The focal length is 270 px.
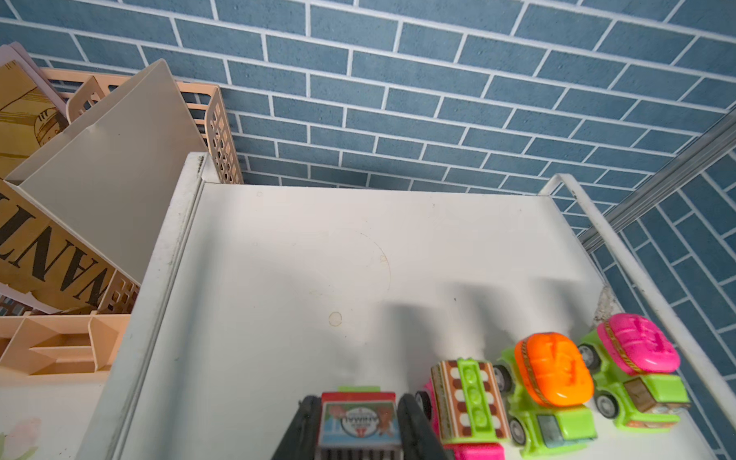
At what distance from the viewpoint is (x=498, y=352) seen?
161 mm

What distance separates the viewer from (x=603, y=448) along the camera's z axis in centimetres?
14.0

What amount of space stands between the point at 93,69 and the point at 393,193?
52.7 centimetres

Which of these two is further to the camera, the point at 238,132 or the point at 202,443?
the point at 238,132

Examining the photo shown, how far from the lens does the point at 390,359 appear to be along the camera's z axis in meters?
0.15

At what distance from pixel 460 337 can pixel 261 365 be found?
11.3 cm

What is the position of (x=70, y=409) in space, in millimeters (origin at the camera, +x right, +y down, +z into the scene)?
(-423, 237, 361)

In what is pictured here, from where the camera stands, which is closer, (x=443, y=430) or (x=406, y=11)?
(x=443, y=430)

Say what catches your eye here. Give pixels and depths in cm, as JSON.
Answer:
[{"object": "white shelves", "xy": [315, 257], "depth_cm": 17.8}, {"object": "small toy truck", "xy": [360, 427], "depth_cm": 7.6}]

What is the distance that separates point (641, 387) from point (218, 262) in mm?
235

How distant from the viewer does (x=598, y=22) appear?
1.262 ft

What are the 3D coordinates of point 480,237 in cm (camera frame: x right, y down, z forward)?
(8.5, 0.6, 21.1)

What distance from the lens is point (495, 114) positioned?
1.577 feet

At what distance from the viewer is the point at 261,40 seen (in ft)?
1.30

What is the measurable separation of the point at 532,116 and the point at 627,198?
34.8cm

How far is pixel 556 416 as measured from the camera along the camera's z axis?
11.8cm

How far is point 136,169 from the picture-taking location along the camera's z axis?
1.061ft

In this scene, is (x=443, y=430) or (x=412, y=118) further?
(x=412, y=118)
